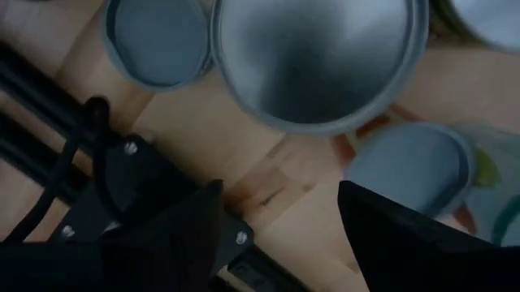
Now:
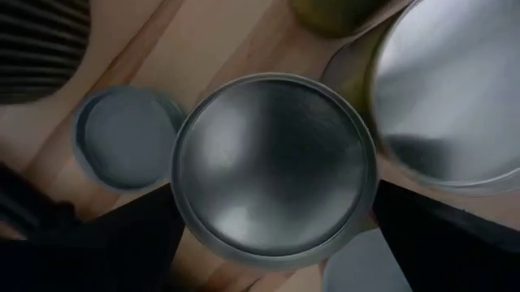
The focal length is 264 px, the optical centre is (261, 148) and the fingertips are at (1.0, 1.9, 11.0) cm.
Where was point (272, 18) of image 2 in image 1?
out of view
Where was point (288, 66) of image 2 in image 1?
out of view
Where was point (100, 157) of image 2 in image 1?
[131, 55]
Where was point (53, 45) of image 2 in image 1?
out of view
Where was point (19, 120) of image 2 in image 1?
[46, 18]
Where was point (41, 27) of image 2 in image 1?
out of view
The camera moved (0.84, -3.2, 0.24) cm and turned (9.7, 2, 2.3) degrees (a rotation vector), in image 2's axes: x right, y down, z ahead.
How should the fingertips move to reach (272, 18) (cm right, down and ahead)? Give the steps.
In image 1: out of view, so can't triangulate
Estimated depth ≈ 16.6 cm
Right of the camera = (x - centre x) · depth / focal length = (272 - 261) · 16.6 / 264 = 0.7 cm
Down from the camera = (y - centre y) · depth / focal length = (18 - 148) · 16.6 / 264 = -8.2 cm
From the fingertips = (right, down, depth) - fingertips = (0.7, -8.2, 16.6) - (1.0, 1.9, 11.0) = (-0.3, -10.1, 5.6) cm
Between the fingers? no
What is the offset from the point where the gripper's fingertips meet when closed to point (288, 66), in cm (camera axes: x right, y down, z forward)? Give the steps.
In image 1: out of view, so can't triangulate
Estimated depth ≈ 17.2 cm
Right of the camera = (x - centre x) · depth / focal length = (288 - 261) · 17.2 / 264 = 1.8 cm
Down from the camera = (y - centre y) · depth / focal length = (66 - 148) · 17.2 / 264 = -5.3 cm
From the fingertips = (right, down, depth) - fingertips = (1.8, -5.3, 17.2) - (1.0, 1.9, 11.0) = (0.8, -7.2, 6.2) cm
Between the fingers? no
